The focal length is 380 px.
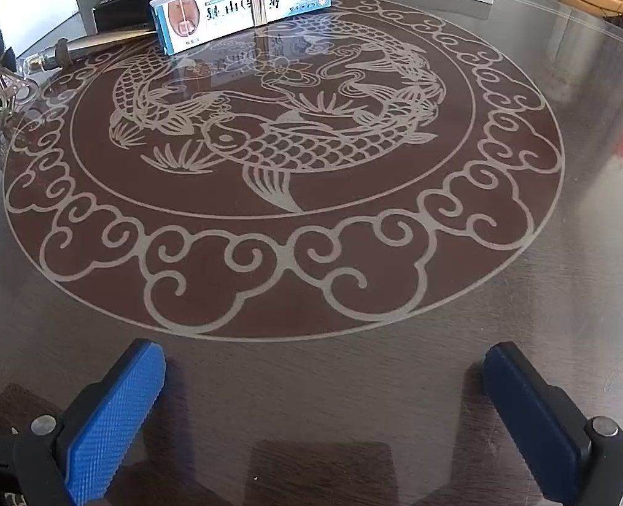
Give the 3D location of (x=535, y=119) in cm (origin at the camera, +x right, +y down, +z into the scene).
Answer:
(13.3, -7.8, 18.6)

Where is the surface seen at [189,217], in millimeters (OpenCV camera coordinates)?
(-50, -14, 149)

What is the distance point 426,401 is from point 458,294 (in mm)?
41

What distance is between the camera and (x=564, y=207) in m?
0.15

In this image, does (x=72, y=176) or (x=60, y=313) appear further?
(x=72, y=176)

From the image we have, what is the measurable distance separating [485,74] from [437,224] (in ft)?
0.47

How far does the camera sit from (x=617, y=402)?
9.8 centimetres

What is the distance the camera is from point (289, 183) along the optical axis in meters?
0.16

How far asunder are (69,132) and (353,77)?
178 mm

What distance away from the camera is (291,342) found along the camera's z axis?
12.0cm

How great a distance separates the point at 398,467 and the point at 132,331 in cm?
9.9

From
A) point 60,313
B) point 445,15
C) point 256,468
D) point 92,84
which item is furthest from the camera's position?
point 445,15

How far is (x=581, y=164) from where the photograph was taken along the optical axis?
0.546ft

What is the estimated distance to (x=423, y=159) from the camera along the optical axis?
16.6 cm

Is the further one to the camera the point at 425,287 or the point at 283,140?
the point at 283,140

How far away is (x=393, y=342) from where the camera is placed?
0.391 ft

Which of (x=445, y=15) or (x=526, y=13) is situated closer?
(x=445, y=15)

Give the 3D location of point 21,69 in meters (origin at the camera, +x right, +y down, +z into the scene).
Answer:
(-0.249, -0.151, 0.220)

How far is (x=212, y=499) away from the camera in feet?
0.30

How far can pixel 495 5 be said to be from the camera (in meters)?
0.31

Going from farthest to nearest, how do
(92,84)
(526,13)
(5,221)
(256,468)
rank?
(526,13) > (92,84) > (5,221) > (256,468)

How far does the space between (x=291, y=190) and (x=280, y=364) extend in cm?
7.3

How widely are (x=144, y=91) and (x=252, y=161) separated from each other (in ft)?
0.36
